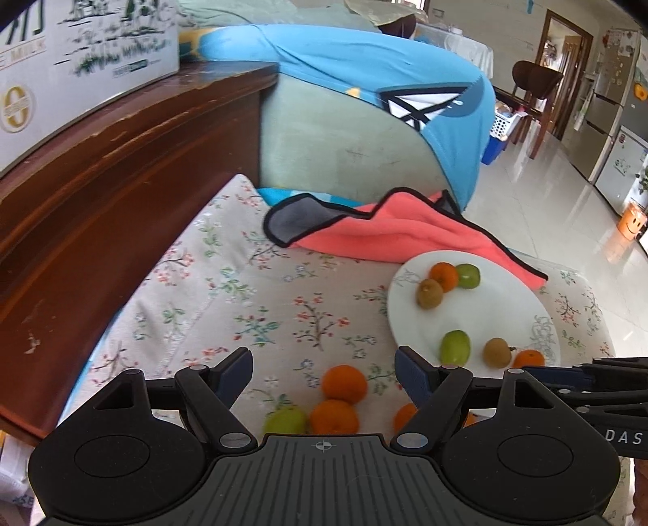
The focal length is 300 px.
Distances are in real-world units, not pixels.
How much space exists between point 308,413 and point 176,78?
345 mm

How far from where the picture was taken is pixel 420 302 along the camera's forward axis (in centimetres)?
28.3

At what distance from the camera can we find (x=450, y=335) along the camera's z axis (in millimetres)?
241

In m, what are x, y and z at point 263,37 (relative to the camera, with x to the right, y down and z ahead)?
(-0.082, -0.328, 0.305)

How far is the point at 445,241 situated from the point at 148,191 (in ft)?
1.062

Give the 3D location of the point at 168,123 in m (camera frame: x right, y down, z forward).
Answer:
(-0.123, -0.124, 0.192)

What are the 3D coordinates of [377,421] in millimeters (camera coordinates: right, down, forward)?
(40, 107, 210)

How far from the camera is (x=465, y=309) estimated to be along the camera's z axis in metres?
0.293

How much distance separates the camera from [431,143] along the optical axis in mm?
339

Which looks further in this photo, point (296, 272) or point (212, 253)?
point (296, 272)

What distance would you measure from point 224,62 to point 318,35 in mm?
132

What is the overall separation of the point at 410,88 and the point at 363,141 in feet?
0.325

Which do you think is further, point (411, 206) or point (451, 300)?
point (411, 206)

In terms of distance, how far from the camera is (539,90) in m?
1.543

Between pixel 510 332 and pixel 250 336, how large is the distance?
263mm

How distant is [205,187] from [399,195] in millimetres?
229

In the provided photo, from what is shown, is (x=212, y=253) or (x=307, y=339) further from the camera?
(x=212, y=253)

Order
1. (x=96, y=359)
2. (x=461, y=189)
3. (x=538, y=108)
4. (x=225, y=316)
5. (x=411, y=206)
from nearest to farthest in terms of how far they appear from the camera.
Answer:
(x=96, y=359)
(x=225, y=316)
(x=411, y=206)
(x=461, y=189)
(x=538, y=108)

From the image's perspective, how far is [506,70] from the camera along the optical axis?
2.760 metres

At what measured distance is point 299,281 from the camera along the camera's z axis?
302mm

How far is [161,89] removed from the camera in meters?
0.201

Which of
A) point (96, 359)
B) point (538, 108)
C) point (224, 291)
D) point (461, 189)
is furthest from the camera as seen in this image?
point (538, 108)

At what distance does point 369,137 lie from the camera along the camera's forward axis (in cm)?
36.6
